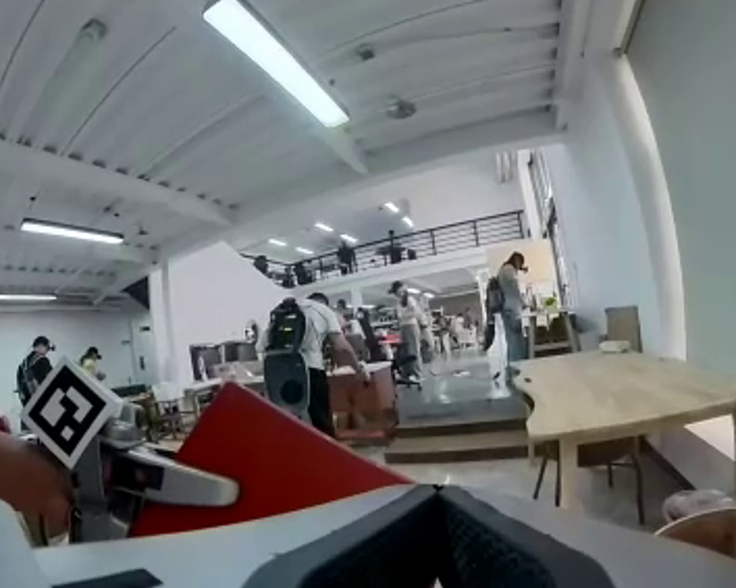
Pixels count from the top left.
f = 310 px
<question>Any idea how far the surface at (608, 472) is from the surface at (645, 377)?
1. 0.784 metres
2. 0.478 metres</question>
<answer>1</answer>
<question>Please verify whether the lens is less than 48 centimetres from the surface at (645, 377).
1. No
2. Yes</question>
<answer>1</answer>
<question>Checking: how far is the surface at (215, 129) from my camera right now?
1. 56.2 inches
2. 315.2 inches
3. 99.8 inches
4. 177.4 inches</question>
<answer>3</answer>
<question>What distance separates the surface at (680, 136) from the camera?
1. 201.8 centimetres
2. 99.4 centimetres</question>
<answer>2</answer>
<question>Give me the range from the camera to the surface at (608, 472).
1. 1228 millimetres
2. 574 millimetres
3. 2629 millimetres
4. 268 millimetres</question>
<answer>1</answer>
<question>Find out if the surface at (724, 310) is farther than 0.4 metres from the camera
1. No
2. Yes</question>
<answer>2</answer>
